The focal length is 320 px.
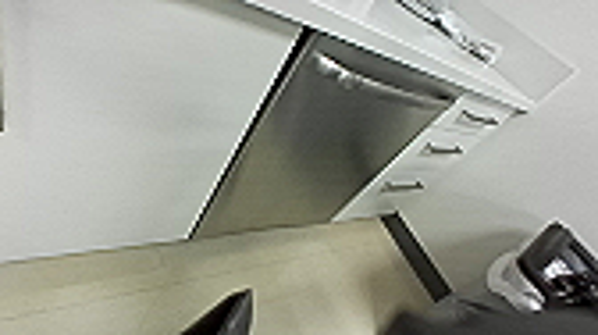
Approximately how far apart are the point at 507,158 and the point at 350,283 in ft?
2.68

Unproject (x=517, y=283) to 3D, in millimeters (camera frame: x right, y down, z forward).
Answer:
(570, 302, 843)

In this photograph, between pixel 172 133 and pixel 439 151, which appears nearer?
pixel 172 133

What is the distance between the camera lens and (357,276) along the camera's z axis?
4.685 feet

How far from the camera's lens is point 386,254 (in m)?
1.63

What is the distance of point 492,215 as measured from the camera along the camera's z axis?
4.479 feet

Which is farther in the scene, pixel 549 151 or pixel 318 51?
pixel 549 151

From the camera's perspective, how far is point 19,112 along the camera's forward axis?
19.41 inches

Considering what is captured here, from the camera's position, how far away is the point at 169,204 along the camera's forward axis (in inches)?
33.22

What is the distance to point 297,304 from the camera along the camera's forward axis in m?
1.18

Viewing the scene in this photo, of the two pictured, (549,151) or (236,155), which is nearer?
(236,155)

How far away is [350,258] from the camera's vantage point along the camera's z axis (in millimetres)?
1476

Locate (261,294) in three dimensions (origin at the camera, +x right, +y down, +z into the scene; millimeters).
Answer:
(-129, 442, 1132)

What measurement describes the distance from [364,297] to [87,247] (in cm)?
103.1

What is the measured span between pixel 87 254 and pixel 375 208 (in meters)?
1.15

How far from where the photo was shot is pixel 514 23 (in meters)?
1.26

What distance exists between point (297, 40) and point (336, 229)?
44.23 inches
